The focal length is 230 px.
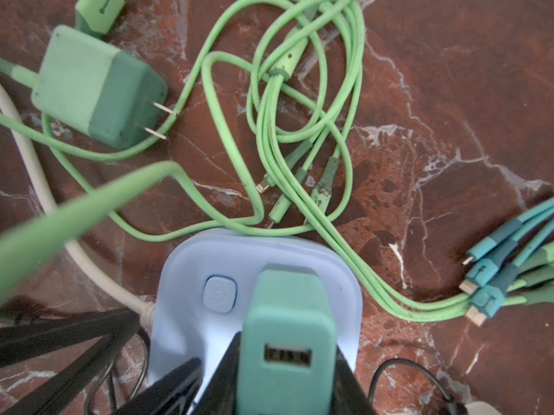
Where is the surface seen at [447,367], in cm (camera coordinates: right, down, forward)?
(10.3, 9.0, 14.0)

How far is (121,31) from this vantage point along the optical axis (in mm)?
135

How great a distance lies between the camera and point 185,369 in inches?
3.94

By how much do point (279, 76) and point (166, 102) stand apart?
0.067 m

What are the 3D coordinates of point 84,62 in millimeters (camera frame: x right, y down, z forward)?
(-90, -63, 110)

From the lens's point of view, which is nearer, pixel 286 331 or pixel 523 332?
pixel 286 331

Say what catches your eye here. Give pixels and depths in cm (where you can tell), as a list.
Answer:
- green cable [46, 230]
- loose green charger [100, 94]: 11.1 cm
- teal plug [287, 324]: 6.4 cm
- socket [186, 324]: 11.1 cm

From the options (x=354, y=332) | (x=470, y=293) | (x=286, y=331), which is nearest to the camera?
(x=286, y=331)

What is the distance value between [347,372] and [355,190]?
0.296ft

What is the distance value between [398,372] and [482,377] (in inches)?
2.01

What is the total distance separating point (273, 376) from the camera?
0.063 metres

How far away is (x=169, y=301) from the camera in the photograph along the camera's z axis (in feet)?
0.364

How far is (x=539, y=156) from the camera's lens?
13.3 centimetres

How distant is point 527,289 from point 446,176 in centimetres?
7.9

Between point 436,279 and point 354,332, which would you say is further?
point 436,279

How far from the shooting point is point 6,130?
139 millimetres

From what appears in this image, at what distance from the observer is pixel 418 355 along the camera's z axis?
141mm

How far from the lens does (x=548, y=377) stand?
0.458 feet
